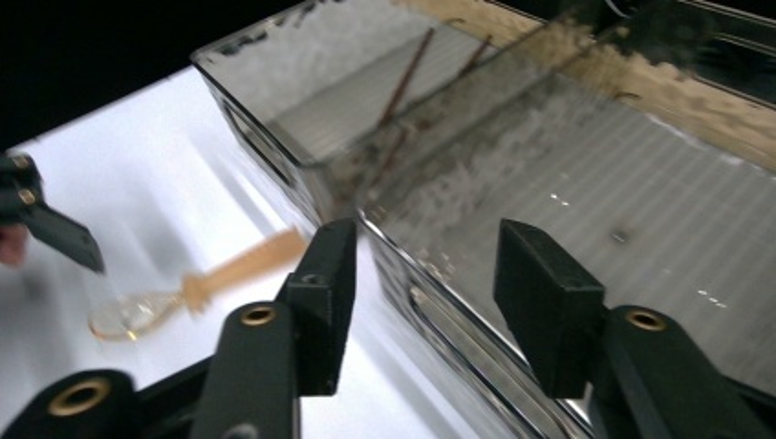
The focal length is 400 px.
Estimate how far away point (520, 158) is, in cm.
26.2
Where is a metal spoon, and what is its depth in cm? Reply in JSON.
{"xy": [132, 315], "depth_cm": 24.4}
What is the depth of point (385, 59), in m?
0.37
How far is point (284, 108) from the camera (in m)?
0.34
